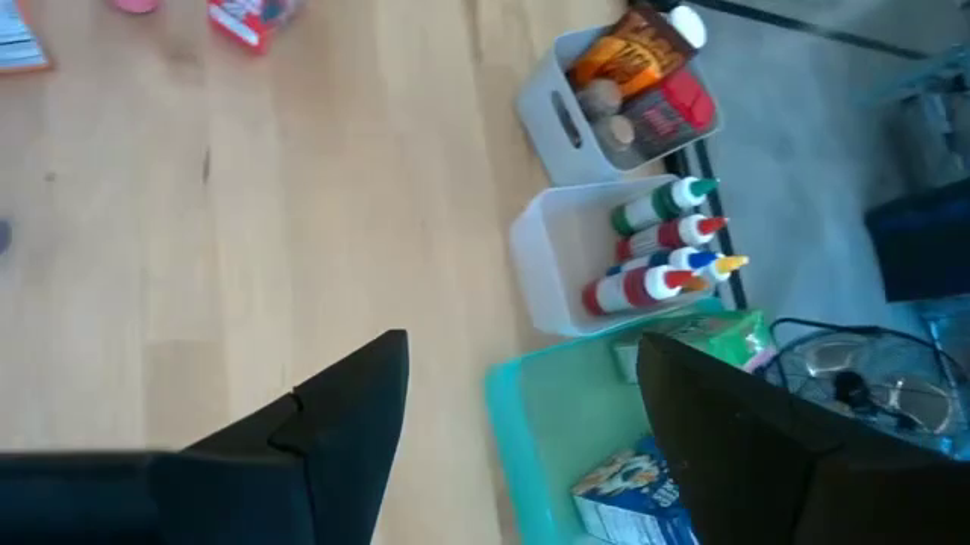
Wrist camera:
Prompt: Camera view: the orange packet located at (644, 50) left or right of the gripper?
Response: right

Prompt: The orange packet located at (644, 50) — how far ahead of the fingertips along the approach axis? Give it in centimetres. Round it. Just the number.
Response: 42

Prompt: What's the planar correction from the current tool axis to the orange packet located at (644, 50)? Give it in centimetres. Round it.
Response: right 14 / up 9

